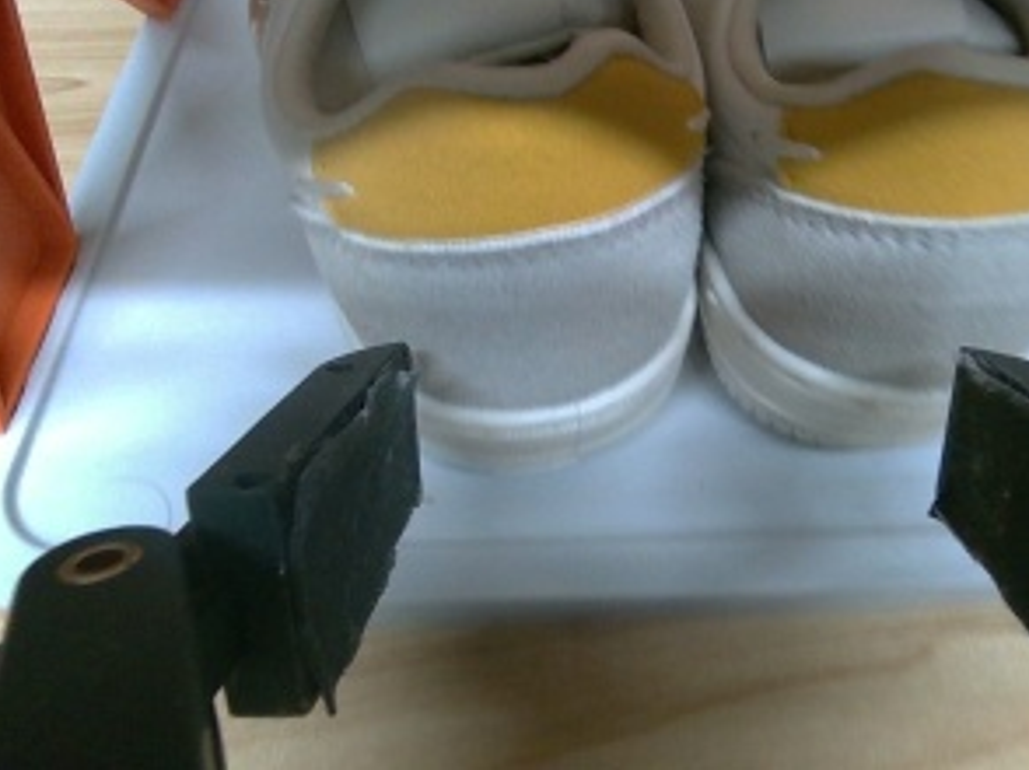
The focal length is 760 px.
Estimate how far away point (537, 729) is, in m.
0.119
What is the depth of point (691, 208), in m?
0.103
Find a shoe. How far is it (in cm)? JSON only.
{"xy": [484, 75], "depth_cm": 8.6}
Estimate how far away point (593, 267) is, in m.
0.097
